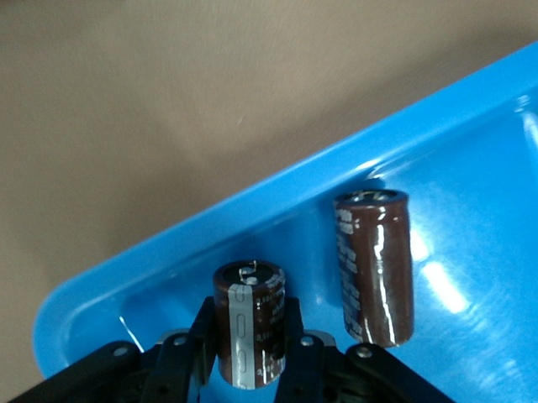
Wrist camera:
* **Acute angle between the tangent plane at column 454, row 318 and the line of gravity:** 90°
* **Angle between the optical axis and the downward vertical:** 12°
